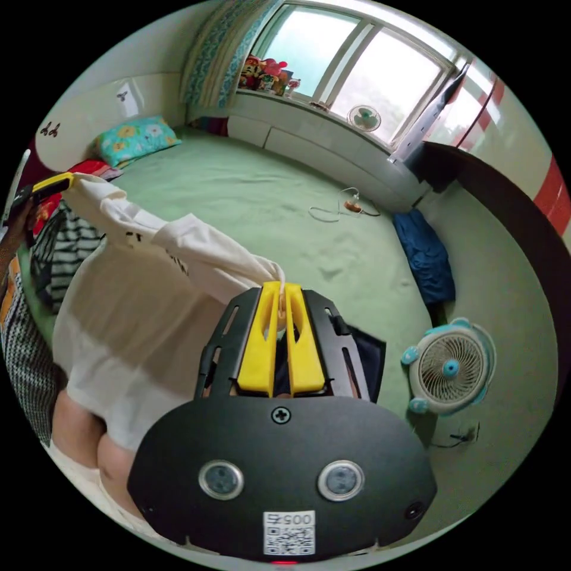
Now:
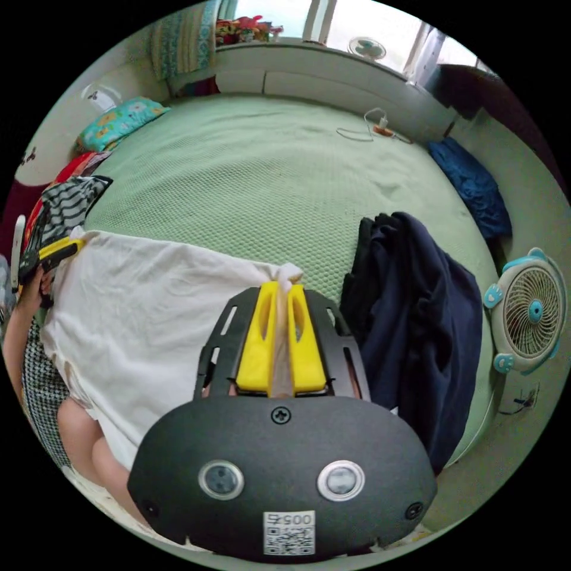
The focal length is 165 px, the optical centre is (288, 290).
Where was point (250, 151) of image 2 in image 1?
[238, 233]
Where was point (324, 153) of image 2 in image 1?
[292, 239]
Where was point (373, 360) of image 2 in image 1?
[283, 388]
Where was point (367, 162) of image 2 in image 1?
[324, 246]
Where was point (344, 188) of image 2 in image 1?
[297, 276]
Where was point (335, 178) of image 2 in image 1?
[293, 266]
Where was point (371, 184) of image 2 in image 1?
[319, 271]
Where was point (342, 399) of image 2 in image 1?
on the gripper
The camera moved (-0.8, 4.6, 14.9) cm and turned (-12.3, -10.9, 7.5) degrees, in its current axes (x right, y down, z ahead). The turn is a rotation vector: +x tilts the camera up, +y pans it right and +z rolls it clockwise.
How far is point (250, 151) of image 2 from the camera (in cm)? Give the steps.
Same point in image 1: (238, 233)
Lens distortion: too large to triangulate
Depth ≈ 26.2 cm
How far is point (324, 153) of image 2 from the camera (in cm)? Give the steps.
Same point in image 1: (292, 239)
Lens distortion: too large to triangulate
Depth ≈ 30.2 cm
